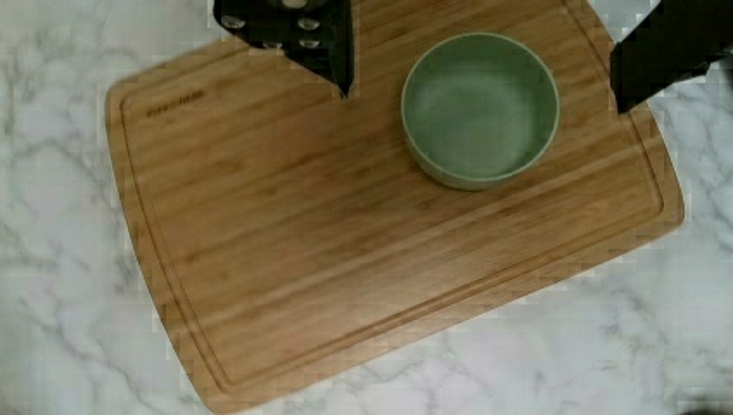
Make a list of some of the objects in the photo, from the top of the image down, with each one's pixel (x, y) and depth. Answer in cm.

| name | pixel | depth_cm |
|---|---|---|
| green bowl | [478, 109] | 43.5 |
| wooden cutting board | [287, 237] | 42.2 |

